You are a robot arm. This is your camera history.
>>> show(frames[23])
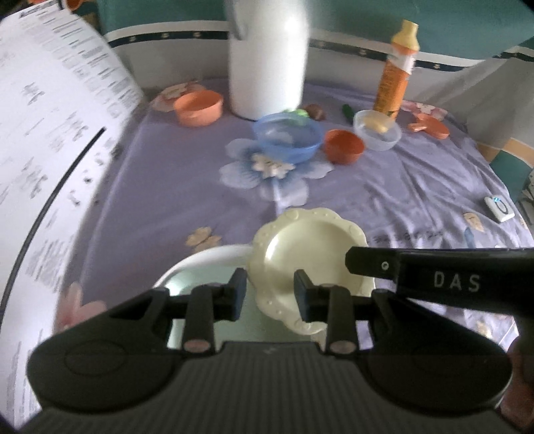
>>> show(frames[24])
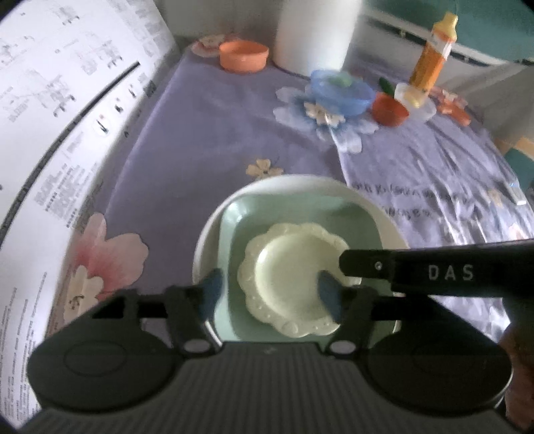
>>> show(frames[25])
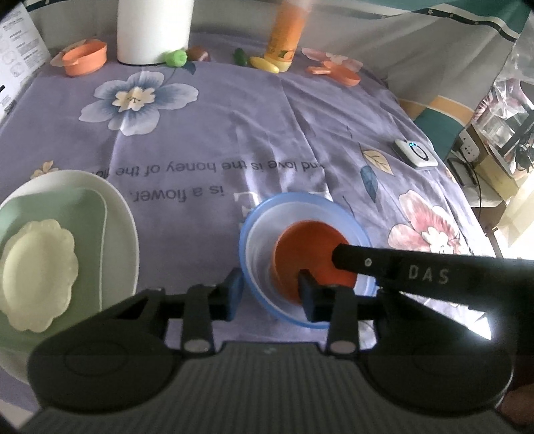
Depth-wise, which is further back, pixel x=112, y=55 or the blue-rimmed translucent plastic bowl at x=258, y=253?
Pixel x=112, y=55.
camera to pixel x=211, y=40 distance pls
17.2 inches.
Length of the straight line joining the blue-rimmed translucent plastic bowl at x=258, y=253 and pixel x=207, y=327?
3.4 inches.
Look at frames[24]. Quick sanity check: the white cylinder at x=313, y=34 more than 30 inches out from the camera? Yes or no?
No.
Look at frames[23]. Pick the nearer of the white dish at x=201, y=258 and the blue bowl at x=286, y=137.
The white dish.
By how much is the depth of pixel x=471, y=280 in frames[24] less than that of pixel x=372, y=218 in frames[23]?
9.9 inches.
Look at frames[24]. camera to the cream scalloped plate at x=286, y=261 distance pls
7.8 inches.
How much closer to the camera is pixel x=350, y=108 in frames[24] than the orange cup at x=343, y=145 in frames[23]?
2.5 inches.
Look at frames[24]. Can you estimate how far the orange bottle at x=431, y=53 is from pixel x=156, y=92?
20.9 inches.
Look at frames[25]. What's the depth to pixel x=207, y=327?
2.7 inches.
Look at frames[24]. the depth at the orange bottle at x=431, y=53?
13.4 inches.
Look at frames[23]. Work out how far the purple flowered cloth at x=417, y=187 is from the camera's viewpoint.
14.1 inches.
